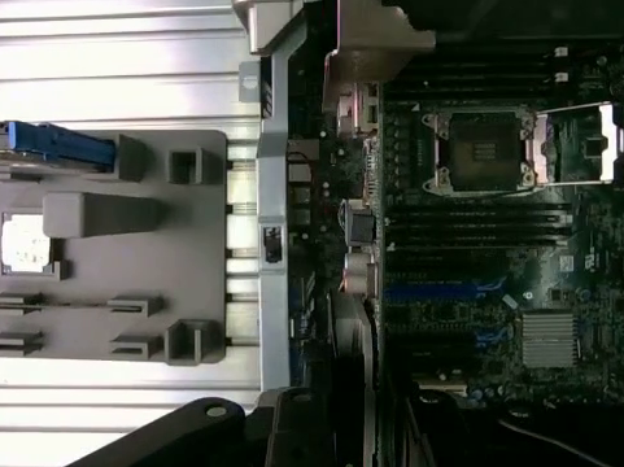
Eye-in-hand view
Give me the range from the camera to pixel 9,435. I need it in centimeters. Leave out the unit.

49.0

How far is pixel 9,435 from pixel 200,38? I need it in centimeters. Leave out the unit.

40.8

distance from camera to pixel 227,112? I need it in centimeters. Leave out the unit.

45.6

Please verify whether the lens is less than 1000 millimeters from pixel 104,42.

yes

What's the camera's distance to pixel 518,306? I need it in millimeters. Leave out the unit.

426

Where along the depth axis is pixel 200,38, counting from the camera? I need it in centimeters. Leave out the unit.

45.5

